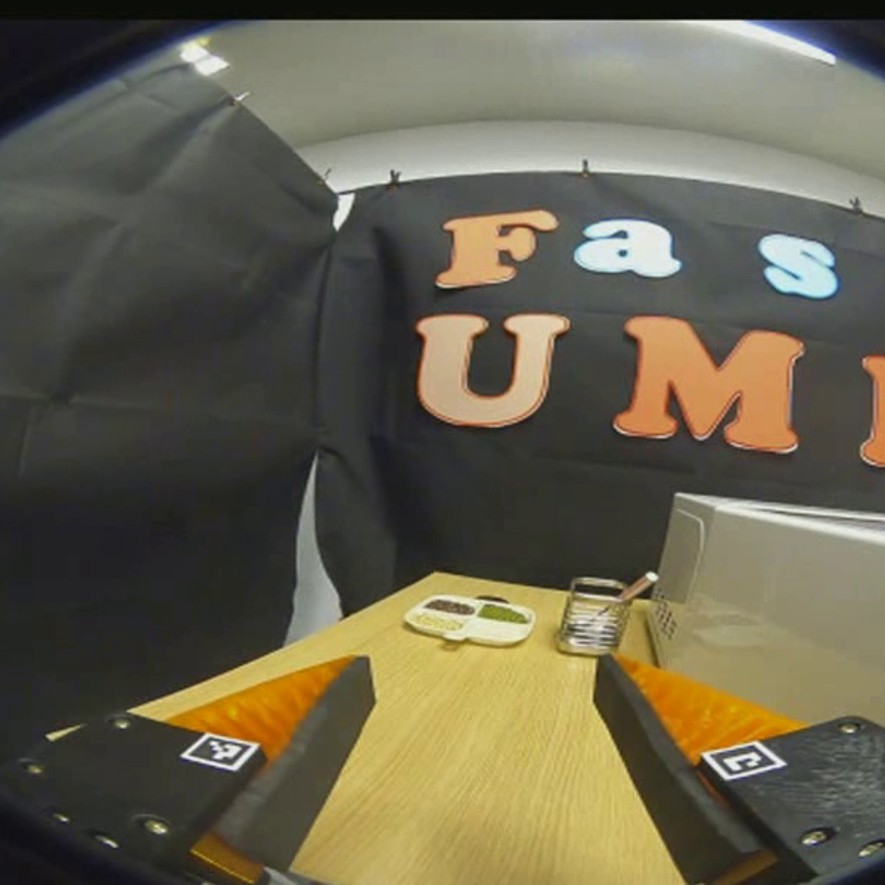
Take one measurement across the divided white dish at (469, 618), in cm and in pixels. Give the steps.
Physical size ≈ 17.4 cm
Edges: (406, 612), (532, 627)
Apparent size = √((532 − 406)² + (627 − 612)²) = 127 px
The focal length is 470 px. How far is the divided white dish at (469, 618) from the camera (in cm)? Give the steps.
Distance from the camera = focal length × physical size ÷ apparent size = 470 × 17.4 ÷ 127 = 64.4 cm
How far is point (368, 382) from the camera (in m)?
1.080
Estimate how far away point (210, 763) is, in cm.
6.9
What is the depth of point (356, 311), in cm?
106.9
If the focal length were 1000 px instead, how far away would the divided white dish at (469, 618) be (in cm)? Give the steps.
Distance from the camera = focal length × physical size ÷ apparent size = 1000 × 17.4 ÷ 127 = 137.0 cm
